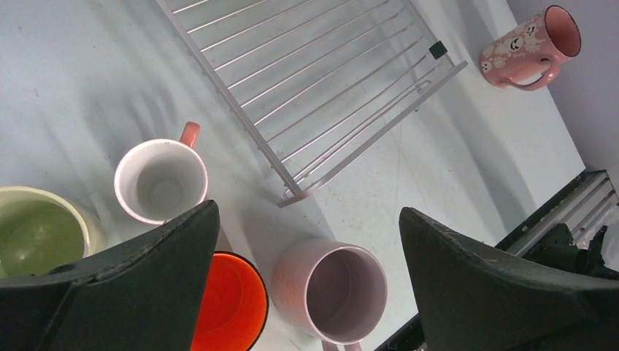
Input: For a robot that picked up the mauve cup at (329,281), which way would it carry it to reach the pale green cup at (50,230), left or right in the frame?
Options: left | right
Output: left
Input: If the handle at (192,127) marks the destination, how far should the pale green cup at (50,230) travel left/right, up/down and forward/back as the camera sees it?
Options: 13 cm right, 9 cm up and 0 cm forward | 13 cm right, 9 cm down and 0 cm forward | 13 cm left, 9 cm up and 0 cm forward | 13 cm left, 9 cm down and 0 cm forward
Output: 13 cm right, 9 cm up and 0 cm forward
Input: Starting from the rack at (323,67), which way in the image do you go to reach the pale green cup at (50,230): up or down?
Options: up | down
Output: down
Input: In this photo, is the gripper on the left or the right side of the rack at (323,67)?
Options: right | left
Output: left
Input: in the photo, does the mauve cup at (329,281) have to go down or up to get to the handle?
Options: up | down
Output: up
Input: Measured from the camera, is the handle closer or farther than the rack at (323,67)?
Options: closer | farther
Output: closer
Input: i'm wondering: would 9 cm forward leave the fingertips short of the mauve cup at (329,281)?
Options: No | Yes
Output: No
